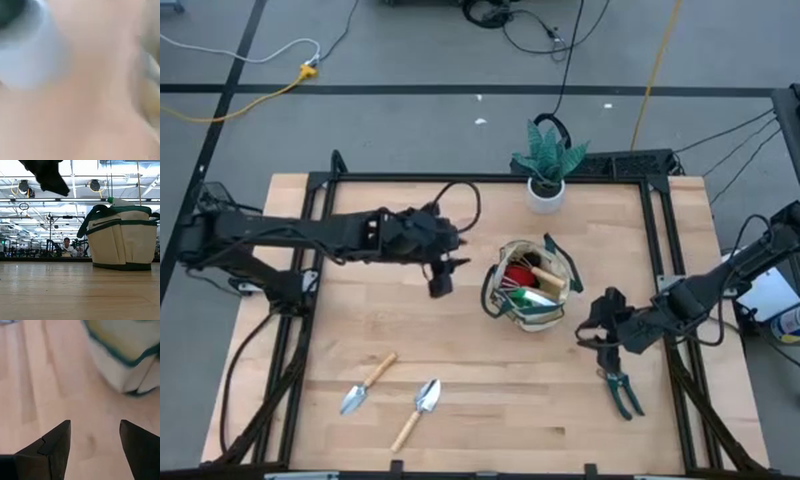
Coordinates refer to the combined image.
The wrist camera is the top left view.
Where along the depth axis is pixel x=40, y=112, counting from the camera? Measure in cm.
About 42.0 cm.
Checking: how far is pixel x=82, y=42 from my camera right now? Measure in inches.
About 18.3 in.
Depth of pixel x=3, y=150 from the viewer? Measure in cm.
About 40.6 cm.
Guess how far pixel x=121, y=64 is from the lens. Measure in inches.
About 16.6 in.
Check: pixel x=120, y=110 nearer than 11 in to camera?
No.
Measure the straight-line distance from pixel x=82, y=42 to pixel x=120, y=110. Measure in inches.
About 4.7 in.
